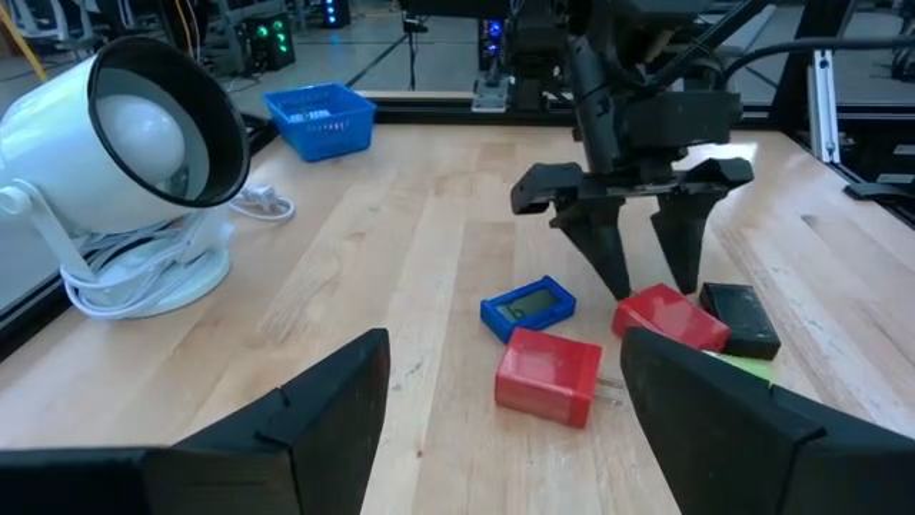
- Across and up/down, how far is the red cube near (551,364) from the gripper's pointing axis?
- 4.1 cm to the right and 9.1 cm down
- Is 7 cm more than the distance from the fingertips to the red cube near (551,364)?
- nope
